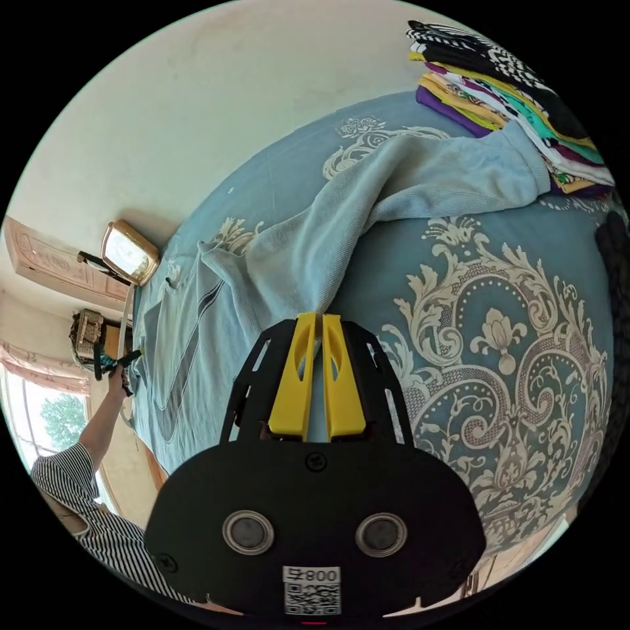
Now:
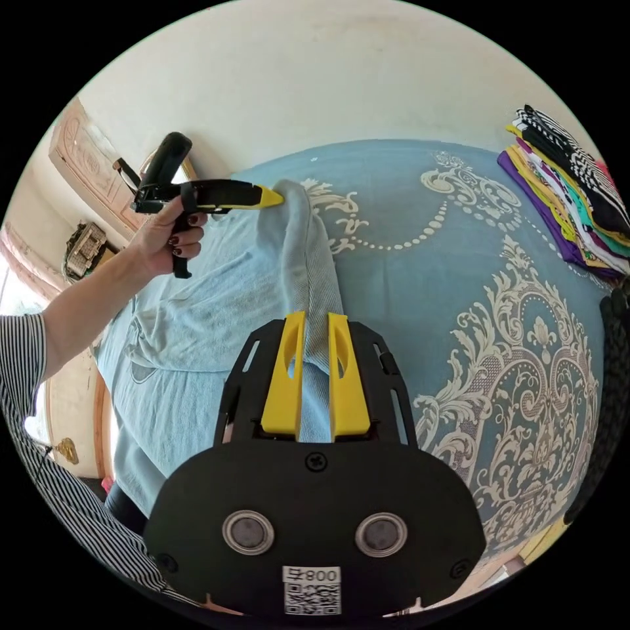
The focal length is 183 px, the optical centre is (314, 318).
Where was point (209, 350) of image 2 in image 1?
[197, 410]
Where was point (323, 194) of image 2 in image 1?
[238, 235]
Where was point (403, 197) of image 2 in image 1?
[304, 207]
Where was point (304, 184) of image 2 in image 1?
[224, 227]
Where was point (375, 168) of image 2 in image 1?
[279, 180]
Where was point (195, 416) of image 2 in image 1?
hidden
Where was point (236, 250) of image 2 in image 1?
[191, 318]
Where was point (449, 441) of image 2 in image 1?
hidden
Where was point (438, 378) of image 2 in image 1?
hidden
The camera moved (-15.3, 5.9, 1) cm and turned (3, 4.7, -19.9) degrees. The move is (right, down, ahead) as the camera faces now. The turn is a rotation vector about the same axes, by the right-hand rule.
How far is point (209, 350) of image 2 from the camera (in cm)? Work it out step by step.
In image 1: (197, 410)
Lens distortion: too large to triangulate
Estimated depth: about 27.6 cm
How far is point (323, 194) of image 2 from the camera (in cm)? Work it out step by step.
In image 1: (238, 235)
Lens distortion: too large to triangulate
Estimated depth: about 36.4 cm
